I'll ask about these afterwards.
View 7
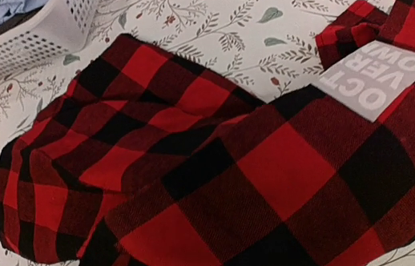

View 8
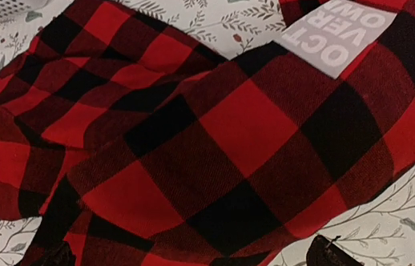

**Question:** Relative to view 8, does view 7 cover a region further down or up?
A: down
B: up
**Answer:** B

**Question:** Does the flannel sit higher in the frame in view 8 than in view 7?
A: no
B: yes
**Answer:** B

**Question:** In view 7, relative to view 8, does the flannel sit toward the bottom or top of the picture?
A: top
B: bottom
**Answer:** B

